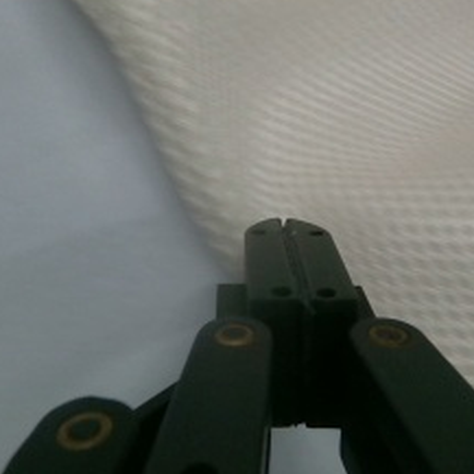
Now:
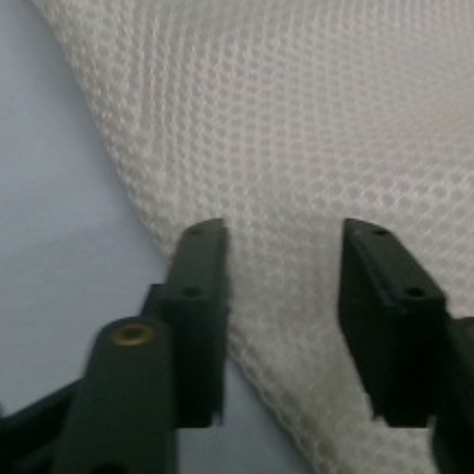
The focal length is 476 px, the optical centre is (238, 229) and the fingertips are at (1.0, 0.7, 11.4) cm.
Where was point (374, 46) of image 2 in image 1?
[403, 72]
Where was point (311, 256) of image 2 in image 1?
[364, 264]
